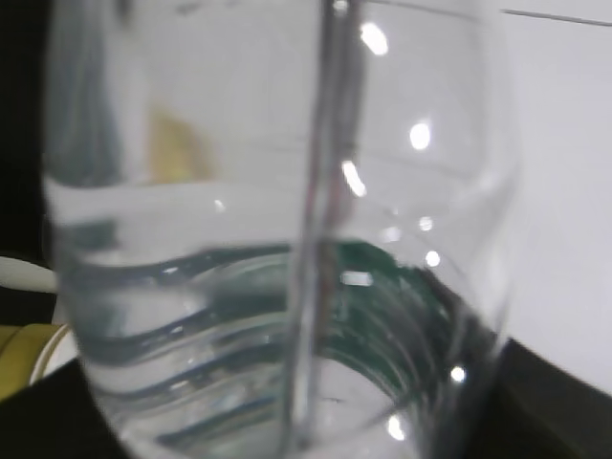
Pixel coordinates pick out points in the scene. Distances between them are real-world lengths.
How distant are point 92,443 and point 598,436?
61mm

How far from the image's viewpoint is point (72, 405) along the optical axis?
66 millimetres

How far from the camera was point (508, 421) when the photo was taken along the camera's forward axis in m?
0.064

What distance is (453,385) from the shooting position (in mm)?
85

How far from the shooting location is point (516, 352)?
8.2cm

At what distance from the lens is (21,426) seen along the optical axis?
61 millimetres

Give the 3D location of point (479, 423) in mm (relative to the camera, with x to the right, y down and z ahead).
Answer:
(27, 33, 74)

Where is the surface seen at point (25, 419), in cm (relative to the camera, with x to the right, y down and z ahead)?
(-3.8, 2.7, 6.3)

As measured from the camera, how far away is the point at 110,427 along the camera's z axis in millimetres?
63

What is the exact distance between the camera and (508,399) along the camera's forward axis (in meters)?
0.067

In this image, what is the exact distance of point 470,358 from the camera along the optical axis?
0.268 ft

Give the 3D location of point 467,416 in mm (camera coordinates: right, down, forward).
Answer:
(26, 34, 79)

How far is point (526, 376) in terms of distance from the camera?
0.074m
